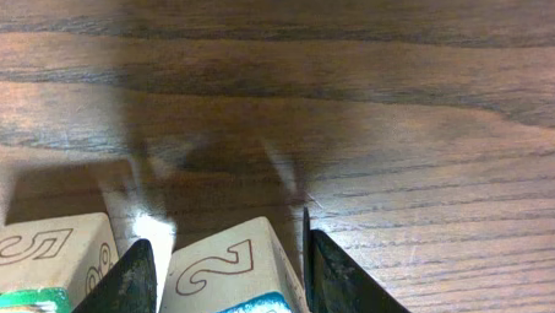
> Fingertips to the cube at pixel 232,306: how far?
Something like 0.6 inches.
